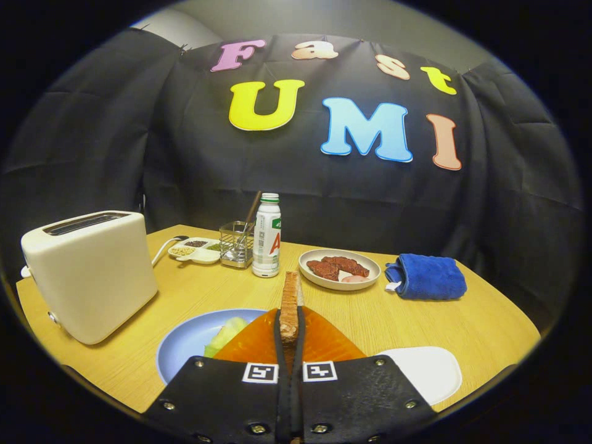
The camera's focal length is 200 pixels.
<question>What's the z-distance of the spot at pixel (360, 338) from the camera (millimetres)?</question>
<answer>Roughly 252 millimetres</answer>
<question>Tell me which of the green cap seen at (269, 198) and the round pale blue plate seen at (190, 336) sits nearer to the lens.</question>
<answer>The round pale blue plate</answer>
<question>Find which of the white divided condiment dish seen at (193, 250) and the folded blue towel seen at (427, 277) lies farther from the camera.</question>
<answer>The white divided condiment dish</answer>
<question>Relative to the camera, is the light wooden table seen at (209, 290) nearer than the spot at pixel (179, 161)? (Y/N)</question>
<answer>Y</answer>
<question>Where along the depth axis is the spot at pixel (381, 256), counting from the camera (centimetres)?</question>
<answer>Roughly 62 centimetres</answer>
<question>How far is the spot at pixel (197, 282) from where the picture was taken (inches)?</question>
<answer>Roughly 15 inches</answer>
